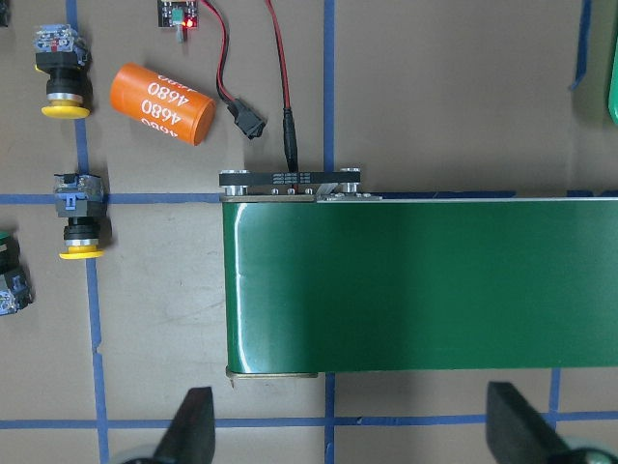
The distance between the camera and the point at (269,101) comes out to 428 millimeters.
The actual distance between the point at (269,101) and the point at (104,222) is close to 201 millimeters.
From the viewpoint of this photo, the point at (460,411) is 475 millimeters away.
